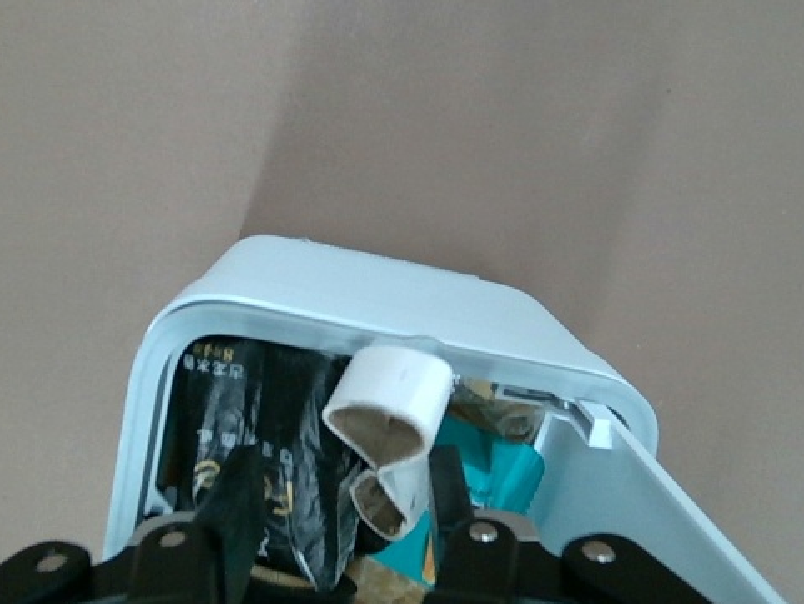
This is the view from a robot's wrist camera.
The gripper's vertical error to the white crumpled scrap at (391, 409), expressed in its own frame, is 2.3 cm up.
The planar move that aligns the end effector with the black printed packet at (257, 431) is 2.3 cm left and 0.9 cm up.
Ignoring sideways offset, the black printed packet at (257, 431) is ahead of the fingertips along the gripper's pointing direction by 0.9 cm.
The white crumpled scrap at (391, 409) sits 15.0 cm from the camera.
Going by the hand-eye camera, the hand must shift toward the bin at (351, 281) up.
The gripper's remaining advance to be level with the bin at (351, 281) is 6.2 cm.
